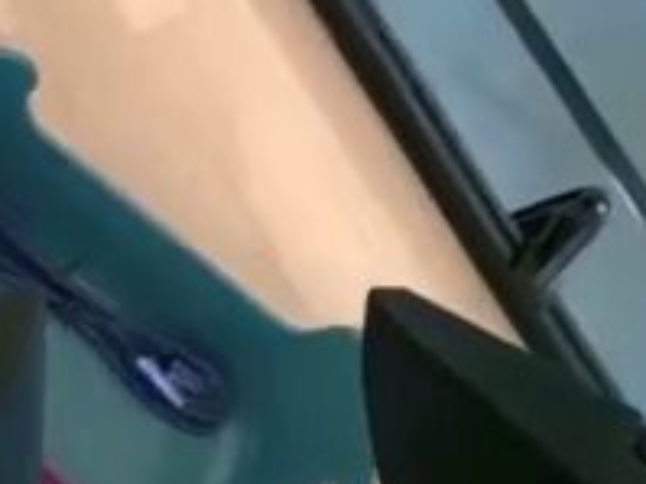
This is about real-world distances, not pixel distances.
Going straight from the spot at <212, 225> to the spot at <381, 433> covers 35.7 cm.
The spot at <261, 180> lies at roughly 47.8 cm from the camera.
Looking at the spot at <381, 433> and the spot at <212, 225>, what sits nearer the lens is the spot at <381, 433>.
